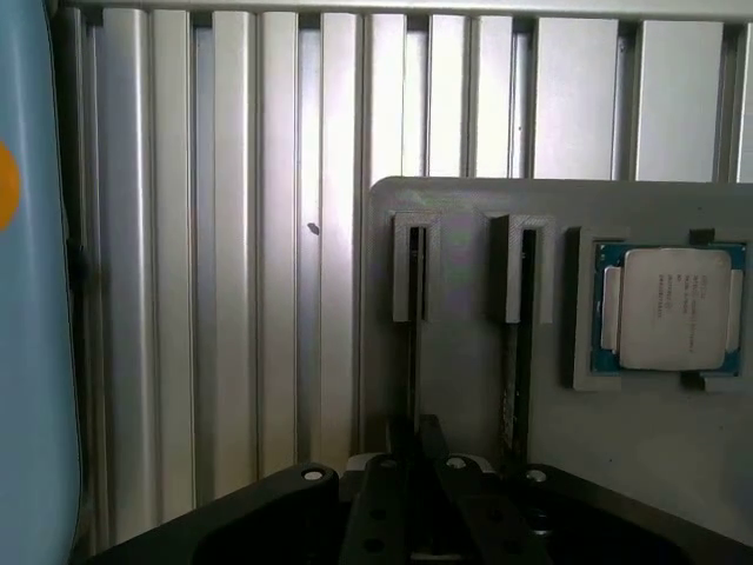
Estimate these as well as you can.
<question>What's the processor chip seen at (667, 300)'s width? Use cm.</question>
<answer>About 5.1 centimeters, judging by the image.</answer>
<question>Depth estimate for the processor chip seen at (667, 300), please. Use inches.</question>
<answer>I'd estimate 6.2 inches.</answer>
